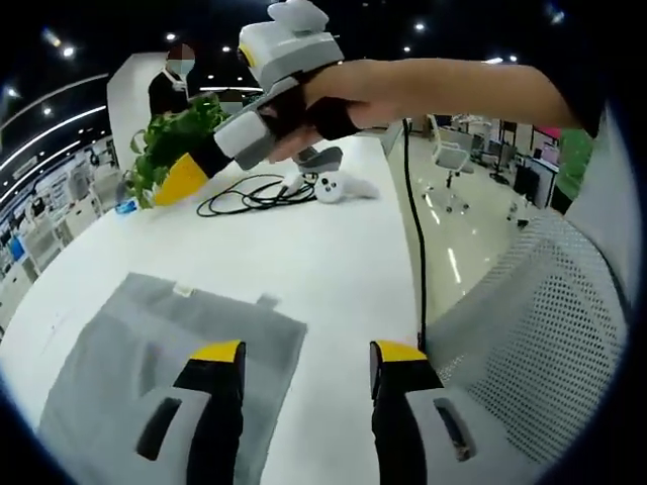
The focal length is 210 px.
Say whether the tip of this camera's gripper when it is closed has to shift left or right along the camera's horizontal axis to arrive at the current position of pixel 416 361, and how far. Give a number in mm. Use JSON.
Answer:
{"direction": "right", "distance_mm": 50}

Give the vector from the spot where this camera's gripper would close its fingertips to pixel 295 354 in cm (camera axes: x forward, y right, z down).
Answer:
(5.8, -1.8, 5.1)

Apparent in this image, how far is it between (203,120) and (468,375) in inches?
26.53

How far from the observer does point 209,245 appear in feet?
1.123

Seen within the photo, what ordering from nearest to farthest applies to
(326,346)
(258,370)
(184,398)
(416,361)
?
1. (184,398)
2. (416,361)
3. (258,370)
4. (326,346)

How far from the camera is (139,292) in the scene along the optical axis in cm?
24.5

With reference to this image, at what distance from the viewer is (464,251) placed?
1.607 meters

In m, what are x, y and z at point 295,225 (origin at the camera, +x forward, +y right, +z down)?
(0.377, -0.038, -0.035)

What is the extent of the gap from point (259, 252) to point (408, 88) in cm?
28.5

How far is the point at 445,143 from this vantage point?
6.061 feet

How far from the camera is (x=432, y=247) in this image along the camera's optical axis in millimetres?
1717

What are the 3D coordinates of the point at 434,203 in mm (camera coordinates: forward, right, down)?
(2363, 1466, -527)

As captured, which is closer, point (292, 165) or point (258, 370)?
point (258, 370)

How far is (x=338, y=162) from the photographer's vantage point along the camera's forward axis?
573 mm

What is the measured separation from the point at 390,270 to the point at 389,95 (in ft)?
0.688

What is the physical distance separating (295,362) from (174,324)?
15.5cm

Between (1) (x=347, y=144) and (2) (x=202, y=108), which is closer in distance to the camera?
(2) (x=202, y=108)

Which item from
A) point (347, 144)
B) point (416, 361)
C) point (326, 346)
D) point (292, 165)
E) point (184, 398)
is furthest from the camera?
point (347, 144)

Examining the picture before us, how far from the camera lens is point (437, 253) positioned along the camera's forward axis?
5.386 ft

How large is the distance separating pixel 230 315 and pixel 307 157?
1.771 ft

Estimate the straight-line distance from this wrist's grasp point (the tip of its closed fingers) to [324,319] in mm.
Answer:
95

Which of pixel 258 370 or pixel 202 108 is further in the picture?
pixel 202 108

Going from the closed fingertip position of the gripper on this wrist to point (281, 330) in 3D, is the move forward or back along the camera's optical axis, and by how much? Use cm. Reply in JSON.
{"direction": "forward", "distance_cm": 8.0}

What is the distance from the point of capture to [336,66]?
11.7cm

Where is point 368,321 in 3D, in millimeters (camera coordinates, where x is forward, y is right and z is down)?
(209, 53, 79)

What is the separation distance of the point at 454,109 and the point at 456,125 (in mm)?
7056

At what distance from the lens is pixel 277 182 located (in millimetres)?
569
